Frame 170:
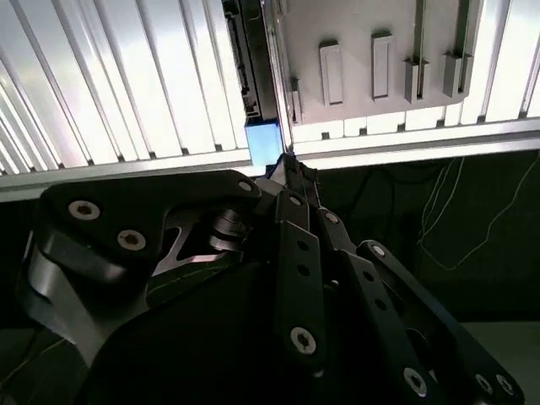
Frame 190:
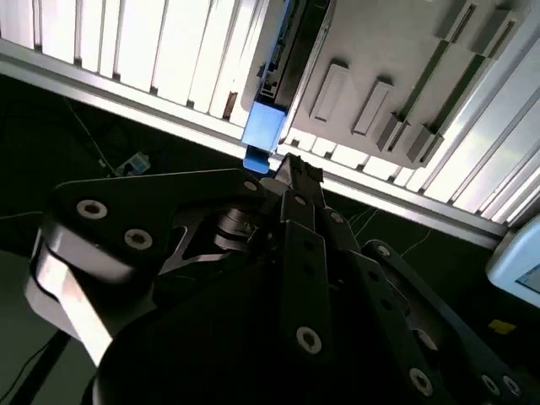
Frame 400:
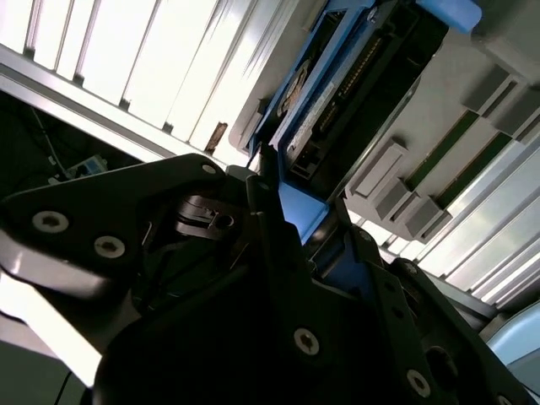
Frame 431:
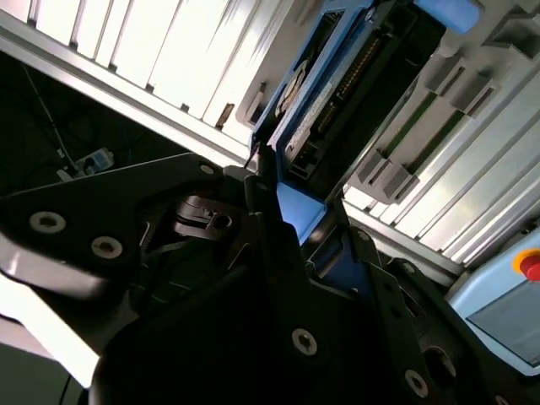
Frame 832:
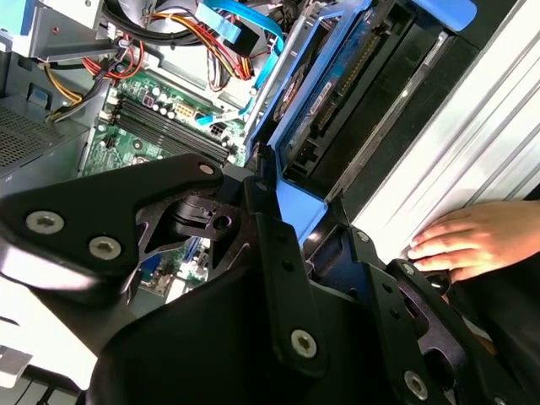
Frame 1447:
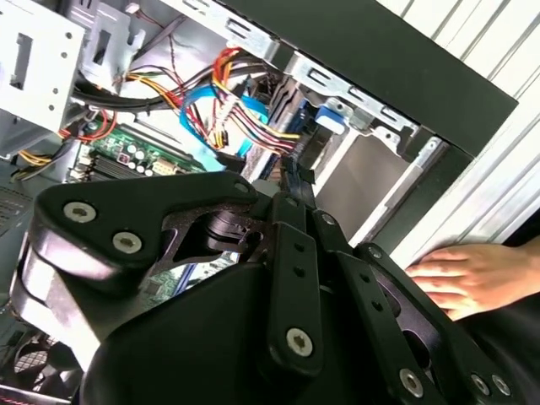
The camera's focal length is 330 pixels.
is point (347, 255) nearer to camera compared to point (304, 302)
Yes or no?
no
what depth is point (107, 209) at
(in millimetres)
It's 75 millimeters away.
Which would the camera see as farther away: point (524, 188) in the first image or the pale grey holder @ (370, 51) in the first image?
That would be point (524, 188) in the first image.
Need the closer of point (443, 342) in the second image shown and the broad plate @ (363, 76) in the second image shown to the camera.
Looks like point (443, 342) in the second image shown.
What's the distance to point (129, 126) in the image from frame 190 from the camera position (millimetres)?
The camera is 1250 millimeters from point (129, 126) in the image from frame 190.
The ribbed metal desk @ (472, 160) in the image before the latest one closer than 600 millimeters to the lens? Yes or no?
yes
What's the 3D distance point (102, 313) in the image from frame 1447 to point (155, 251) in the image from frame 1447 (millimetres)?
It comes to 16 millimeters.
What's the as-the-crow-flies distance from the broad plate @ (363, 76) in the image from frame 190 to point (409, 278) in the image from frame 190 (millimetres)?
Roughly 255 millimeters.
